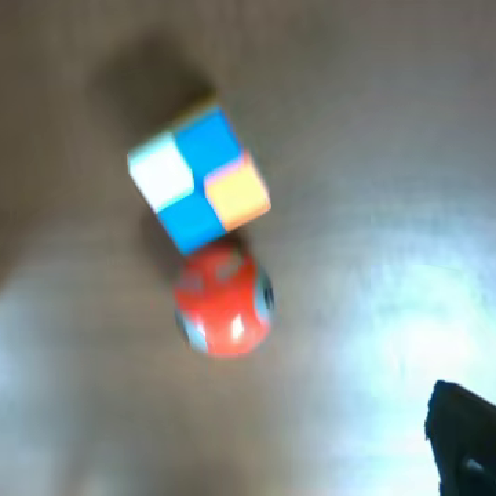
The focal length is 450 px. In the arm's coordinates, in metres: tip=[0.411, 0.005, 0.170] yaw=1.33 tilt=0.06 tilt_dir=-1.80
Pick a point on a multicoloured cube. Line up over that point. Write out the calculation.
Multicoloured cube: at (197, 177)
Going straight down, the gripper lands at: (207, 208)
Offset right in the picture ≈ -0.005 m
Offset up in the picture ≈ 0.015 m
Picture right, in the arm's axes = (cos(yaw), sin(yaw)) = (cos(1.33), sin(1.33)) = (0.238, 0.971)
Picture up, in the arm's axes = (-sin(yaw), cos(yaw)) = (-0.971, 0.238)
Move = offset right × picture right + offset up × picture up = -0.005 × (0.238, 0.971) + 0.015 × (-0.971, 0.238) = (-0.016, -0.001) m
New position = tip + move = (0.411, 0.005) + (-0.016, -0.001) = (0.395, 0.004) m
Length of the move = √((-0.016)² + (-0.001)²) = 0.016 m
Lined up before moving (within 0.02 m)? 0.016 < 0.02, so yes
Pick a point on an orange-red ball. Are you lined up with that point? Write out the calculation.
Orange-red ball: at (222, 303)
Going straight down, the gripper lands at: (207, 208)
Offset right in the picture ≈ 0.008 m
Offset up in the picture ≈ -0.052 m
Picture right, in the arm's axes = (cos(yaw), sin(yaw)) = (cos(1.33), sin(1.33)) = (0.238, 0.971)
Picture up, in the arm's axes = (-sin(yaw), cos(yaw)) = (-0.971, 0.238)
Move = offset right × picture right + offset up × picture up = 0.008 × (0.238, 0.971) + (-0.052) × (-0.971, 0.238) = (0.052, -0.005) m
New position = tip + move = (0.411, 0.005) + (0.052, -0.005) = (0.463, 0.000) m
Length of the move = √(0.052² + (-0.005)²) = 0.052 m
Lined up (within 0.02 m)? 0.052 ≥ 0.02, so no
